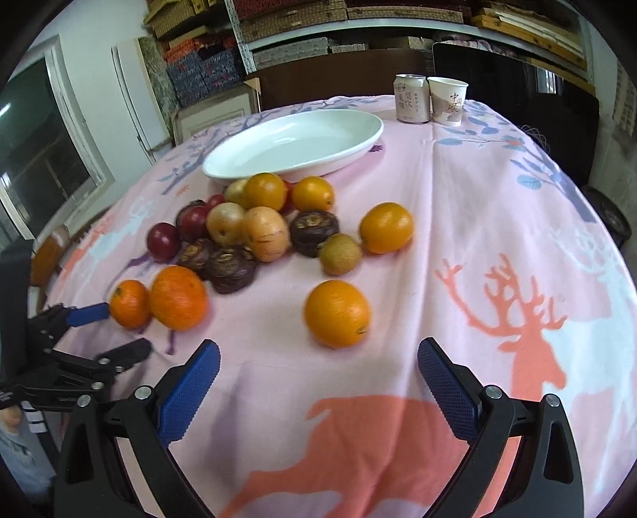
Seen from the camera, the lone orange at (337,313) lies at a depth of 12 centimetres.
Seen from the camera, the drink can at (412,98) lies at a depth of 32 centimetres.
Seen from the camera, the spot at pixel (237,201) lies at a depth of 21 centimetres.
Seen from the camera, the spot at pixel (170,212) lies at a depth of 31 centimetres.
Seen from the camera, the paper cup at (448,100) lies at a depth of 29 centimetres.
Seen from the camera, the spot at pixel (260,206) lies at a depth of 19 centimetres.
